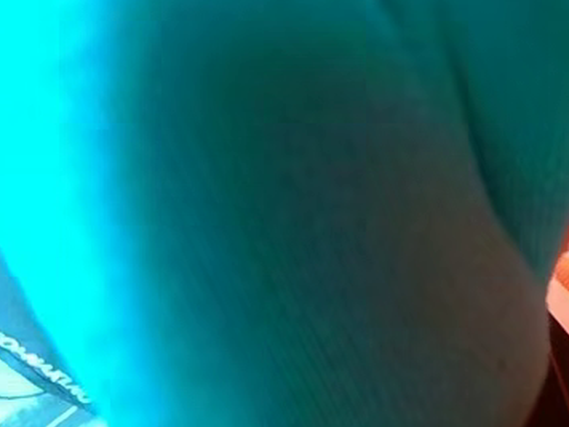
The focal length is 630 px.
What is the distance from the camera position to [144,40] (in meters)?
0.056

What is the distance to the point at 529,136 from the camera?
0.059m

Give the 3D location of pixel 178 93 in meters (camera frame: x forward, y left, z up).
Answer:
(0.056, 0.009, 0.010)

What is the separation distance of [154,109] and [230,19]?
0.010 metres

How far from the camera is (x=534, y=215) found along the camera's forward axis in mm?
61

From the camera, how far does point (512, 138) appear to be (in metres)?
0.058

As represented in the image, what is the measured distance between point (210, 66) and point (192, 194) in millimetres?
11

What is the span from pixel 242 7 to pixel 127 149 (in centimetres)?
1.6

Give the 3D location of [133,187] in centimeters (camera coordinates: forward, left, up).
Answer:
(5.9, 1.3, 0.2)

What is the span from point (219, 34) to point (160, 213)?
0.017 metres

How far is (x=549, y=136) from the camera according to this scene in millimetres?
59

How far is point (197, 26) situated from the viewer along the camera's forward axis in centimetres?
5.5

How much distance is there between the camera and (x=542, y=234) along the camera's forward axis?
0.203 ft

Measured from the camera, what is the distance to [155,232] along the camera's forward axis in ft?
0.194

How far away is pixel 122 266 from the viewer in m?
0.061

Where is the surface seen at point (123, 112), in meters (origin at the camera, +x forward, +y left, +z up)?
(0.058, 0.014, 0.009)
